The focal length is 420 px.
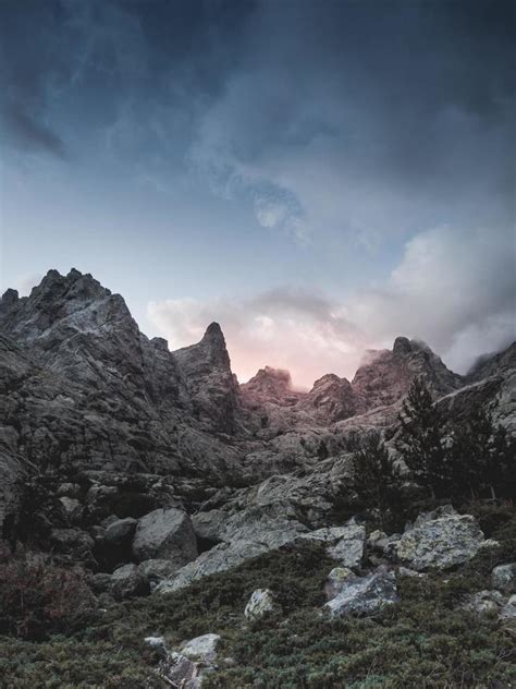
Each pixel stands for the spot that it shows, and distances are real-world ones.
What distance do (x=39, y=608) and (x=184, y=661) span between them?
7.28m

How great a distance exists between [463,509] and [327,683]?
21850 millimetres

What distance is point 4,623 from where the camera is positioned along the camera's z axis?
15188 mm

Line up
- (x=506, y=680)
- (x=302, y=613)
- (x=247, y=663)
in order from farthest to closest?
(x=302, y=613) > (x=247, y=663) > (x=506, y=680)

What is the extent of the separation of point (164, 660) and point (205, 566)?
46.9 feet

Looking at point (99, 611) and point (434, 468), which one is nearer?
point (99, 611)

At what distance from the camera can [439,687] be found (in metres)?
8.78

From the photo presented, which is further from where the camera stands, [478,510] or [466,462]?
[466,462]

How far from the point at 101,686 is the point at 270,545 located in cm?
1942

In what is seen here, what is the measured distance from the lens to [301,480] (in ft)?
195

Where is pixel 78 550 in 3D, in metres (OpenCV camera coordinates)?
(-14.73, 16.88, 34.22)

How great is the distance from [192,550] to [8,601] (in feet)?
70.5

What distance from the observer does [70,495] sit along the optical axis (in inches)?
2063

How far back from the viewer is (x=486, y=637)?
10797 millimetres

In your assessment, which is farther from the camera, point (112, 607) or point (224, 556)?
point (224, 556)

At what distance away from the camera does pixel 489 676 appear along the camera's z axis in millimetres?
9039

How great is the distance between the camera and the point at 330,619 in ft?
44.1

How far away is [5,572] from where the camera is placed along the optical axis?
53.2ft

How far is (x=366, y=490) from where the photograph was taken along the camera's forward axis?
3712 centimetres

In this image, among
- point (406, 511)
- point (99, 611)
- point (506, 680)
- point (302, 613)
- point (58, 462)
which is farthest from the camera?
point (58, 462)

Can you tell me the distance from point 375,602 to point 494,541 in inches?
361

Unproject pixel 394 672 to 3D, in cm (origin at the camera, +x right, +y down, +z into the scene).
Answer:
(314, 753, 958)

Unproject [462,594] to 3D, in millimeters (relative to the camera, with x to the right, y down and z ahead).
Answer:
(7381, 9035, 15047)
